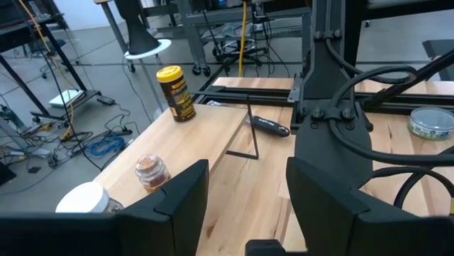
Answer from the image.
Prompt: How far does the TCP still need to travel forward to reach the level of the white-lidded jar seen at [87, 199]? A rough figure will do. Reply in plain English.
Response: Estimated 9 cm.

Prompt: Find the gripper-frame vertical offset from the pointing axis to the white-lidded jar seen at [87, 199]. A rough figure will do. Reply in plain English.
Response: Go 8 cm down.

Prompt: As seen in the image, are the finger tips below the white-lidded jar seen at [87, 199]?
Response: No.

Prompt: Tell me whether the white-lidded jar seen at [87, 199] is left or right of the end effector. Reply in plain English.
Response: Left, no doubt.

